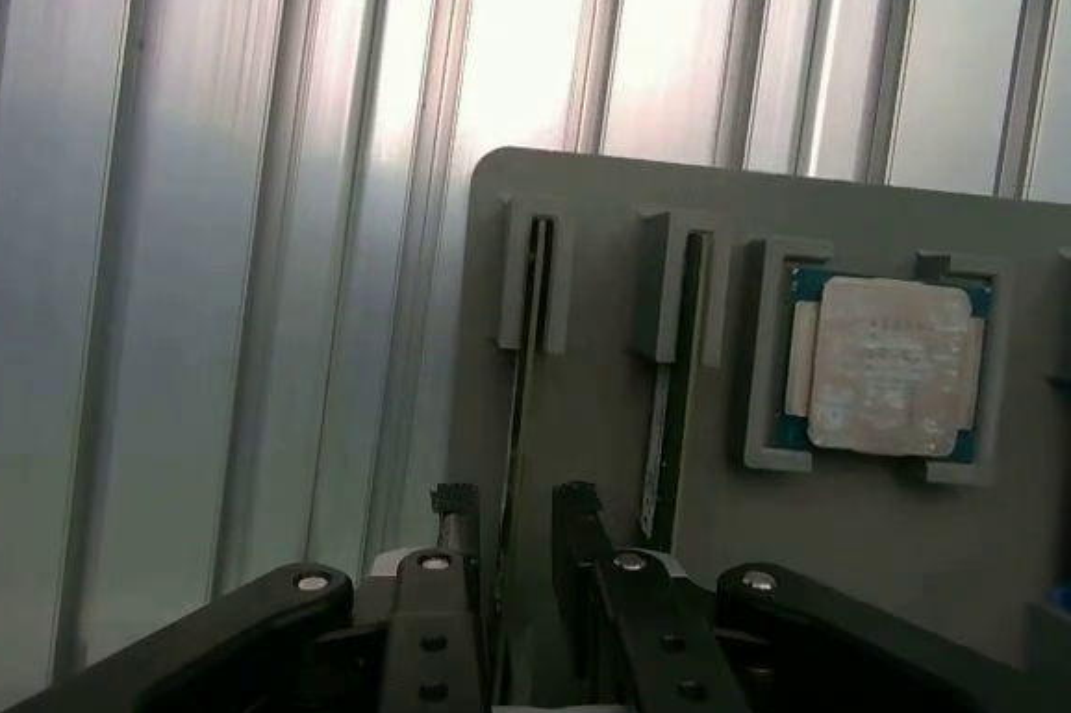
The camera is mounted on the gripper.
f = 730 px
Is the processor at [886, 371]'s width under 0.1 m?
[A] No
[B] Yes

[B] Yes

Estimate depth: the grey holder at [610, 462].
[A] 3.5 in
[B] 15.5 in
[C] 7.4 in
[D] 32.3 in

[C] 7.4 in

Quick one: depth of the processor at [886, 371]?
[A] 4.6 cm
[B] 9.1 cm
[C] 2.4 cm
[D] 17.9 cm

[D] 17.9 cm

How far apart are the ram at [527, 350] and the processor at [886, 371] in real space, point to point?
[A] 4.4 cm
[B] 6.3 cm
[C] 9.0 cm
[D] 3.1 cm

[C] 9.0 cm

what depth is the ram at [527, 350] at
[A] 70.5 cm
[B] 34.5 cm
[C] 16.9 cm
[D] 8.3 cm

[C] 16.9 cm

